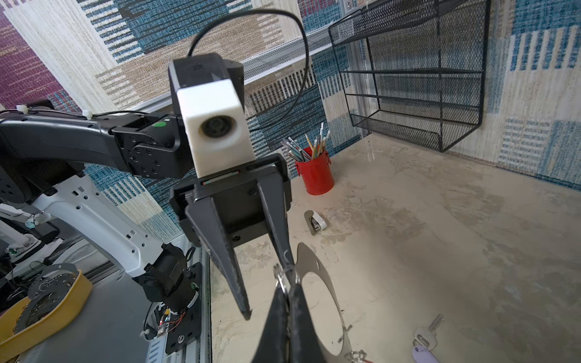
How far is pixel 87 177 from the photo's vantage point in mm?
353

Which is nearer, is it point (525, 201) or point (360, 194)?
point (525, 201)

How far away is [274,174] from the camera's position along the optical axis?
0.180 meters

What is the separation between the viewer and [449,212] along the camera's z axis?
426mm

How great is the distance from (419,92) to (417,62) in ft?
0.248

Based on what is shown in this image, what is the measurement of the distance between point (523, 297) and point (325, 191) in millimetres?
420

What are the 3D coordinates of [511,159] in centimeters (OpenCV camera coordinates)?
(50.6, -4.3, 45.8)

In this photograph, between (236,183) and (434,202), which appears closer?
(236,183)

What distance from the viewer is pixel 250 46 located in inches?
24.55

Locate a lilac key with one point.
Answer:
(422, 352)

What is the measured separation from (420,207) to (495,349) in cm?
25.2

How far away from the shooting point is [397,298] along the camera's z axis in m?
0.337

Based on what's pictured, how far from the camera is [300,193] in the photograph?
671 millimetres

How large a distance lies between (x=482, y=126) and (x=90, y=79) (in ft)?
3.222

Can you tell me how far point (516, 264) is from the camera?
0.315m

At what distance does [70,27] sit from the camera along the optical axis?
48.1cm

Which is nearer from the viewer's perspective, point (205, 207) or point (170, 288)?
point (205, 207)

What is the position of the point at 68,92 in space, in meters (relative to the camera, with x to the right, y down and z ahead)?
(-0.561, -0.209, 0.521)

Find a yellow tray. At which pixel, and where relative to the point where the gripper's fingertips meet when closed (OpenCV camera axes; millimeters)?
[64, 304], offset (-621, 274, 473)
